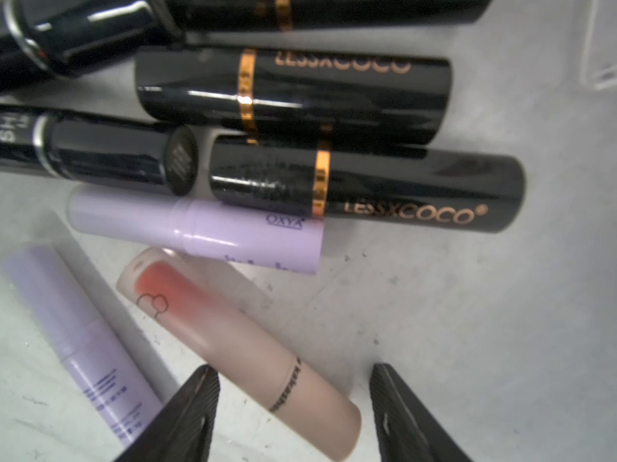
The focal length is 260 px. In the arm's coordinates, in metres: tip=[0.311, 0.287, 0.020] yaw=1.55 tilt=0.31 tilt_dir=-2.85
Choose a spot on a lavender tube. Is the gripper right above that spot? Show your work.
Lavender tube: pixel (94, 358)
Where the gripper would land: (294, 378)
Gap right in the picture ≈ -0.080 m
Gap up in the picture ≈ 0.001 m
Picture right, in the arm's axes = (cos(yaw), sin(yaw)) = (cos(1.55), sin(1.55)) = (0.021, 1.000)
Picture up, in the arm's axes = (-sin(yaw), cos(yaw)) = (-1.000, 0.021)
Move = gap right * picture right + gap up * picture up = -0.080 * (0.021, 1.000) + 0.001 * (-1.000, 0.021) = (-0.003, -0.080) m
Target = tip + move = (0.311, 0.287) + (-0.003, -0.080) = (0.308, 0.207) m
Length of the move = sqrt((-0.003)^2 + (-0.080)^2) = 0.080 m
Lined up (within 0.02 m)? 0.080 >= 0.02, so no
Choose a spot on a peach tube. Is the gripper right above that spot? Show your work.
Peach tube: pixel (238, 349)
Where the gripper would land: (294, 378)
Gap right in the picture ≈ -0.017 m
Gap up in the picture ≈ 0.016 m
Picture right, in the arm's axes = (cos(yaw), sin(yaw)) = (cos(1.55), sin(1.55)) = (0.021, 1.000)
Picture up, in the arm's axes = (-sin(yaw), cos(yaw)) = (-1.000, 0.021)
Move = gap right * picture right + gap up * picture up = -0.017 * (0.021, 1.000) + 0.016 * (-1.000, 0.021) = (-0.016, -0.017) m
Target = tip + move = (0.311, 0.287) + (-0.016, -0.017) = (0.295, 0.270) m
Length of the move = sqrt((-0.016)^2 + (-0.017)^2) = 0.023 m
Lined up (within 0.02 m)? 0.023 >= 0.02, so no
